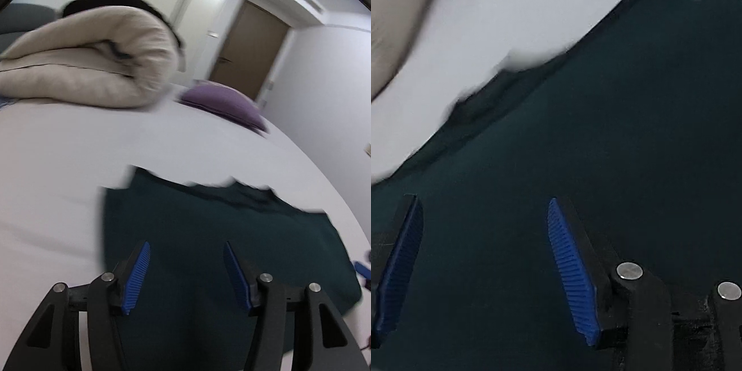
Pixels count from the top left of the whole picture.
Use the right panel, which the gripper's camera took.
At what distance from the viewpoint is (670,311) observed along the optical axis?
0.078 metres

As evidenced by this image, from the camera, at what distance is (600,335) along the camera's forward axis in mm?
75

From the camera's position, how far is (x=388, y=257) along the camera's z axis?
87mm

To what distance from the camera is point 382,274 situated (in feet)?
0.265

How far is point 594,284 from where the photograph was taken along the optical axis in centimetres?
8.8

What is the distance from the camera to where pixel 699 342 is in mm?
75

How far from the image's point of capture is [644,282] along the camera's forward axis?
88mm

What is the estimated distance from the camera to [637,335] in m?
0.071

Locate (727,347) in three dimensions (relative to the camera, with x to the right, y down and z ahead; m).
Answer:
(0.041, 0.038, 0.067)

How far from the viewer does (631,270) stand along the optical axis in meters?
0.092
